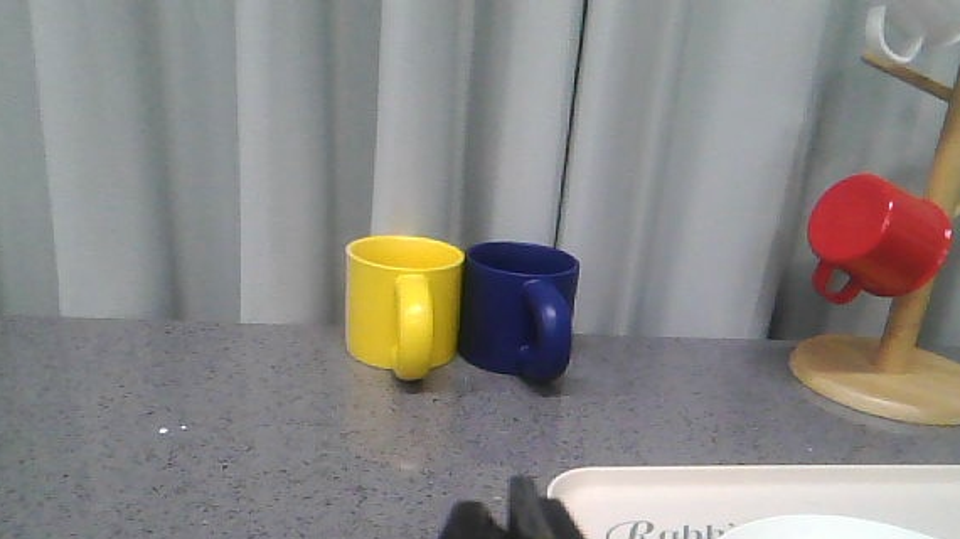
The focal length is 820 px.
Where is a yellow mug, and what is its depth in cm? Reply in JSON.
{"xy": [403, 290], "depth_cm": 57.1}
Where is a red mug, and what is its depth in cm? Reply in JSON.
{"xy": [874, 231], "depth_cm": 55.6}
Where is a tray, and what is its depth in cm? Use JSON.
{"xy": [649, 521], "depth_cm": 45.6}
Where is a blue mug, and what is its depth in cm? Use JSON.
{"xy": [519, 287], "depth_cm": 59.0}
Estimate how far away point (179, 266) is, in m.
0.671
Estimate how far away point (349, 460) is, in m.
0.489
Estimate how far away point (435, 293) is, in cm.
59.1
